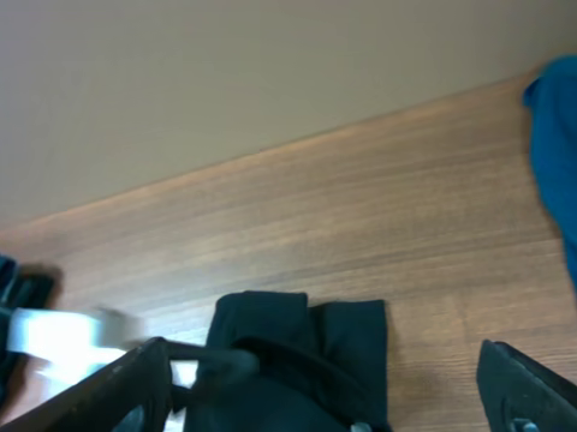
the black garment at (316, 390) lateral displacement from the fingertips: left: 0.016 meters
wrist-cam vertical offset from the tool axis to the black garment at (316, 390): down: 0.231 meters
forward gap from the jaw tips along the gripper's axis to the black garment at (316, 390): 0.192 meters
